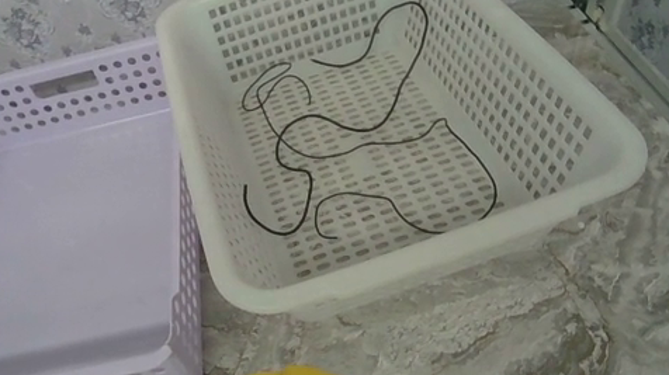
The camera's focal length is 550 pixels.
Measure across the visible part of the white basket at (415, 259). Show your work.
Actual size: about 26.6 cm
Edge pixels: (187, 181), (558, 54)
Size in pixels = sqrt((558 - 187)^2 + (181 - 54)^2) = 392 px
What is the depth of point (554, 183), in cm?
38.2
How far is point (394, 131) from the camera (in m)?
0.493
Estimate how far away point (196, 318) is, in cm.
39.1
